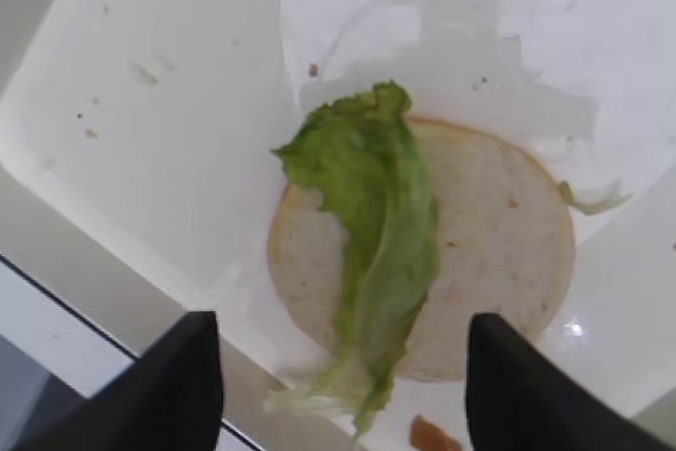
* **lateral and vertical fingertip move to the cream tray near (130, 163):** 7.2 cm to the left, 0.8 cm up.
* **remaining stroke from fingertips to the cream tray near (130, 163):** 9.7 cm.
